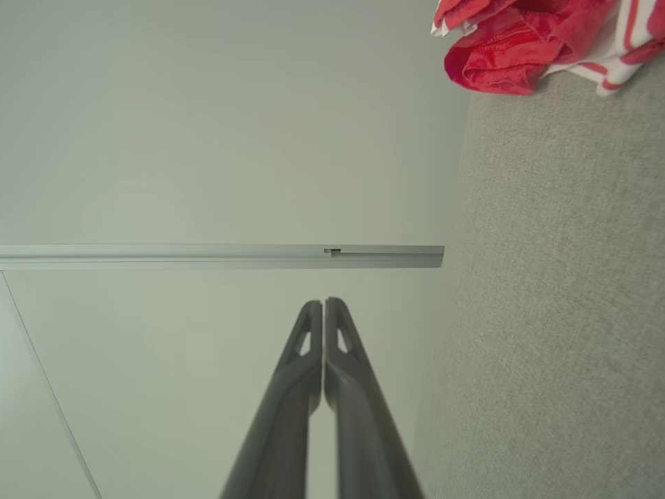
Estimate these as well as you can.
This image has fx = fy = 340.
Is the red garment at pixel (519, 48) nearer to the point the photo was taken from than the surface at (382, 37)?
yes
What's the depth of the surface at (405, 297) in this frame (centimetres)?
79.6cm
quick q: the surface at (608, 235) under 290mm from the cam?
yes
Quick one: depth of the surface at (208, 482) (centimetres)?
99.0cm
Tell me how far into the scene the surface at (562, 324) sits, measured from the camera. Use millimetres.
189mm
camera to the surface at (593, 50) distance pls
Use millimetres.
165mm
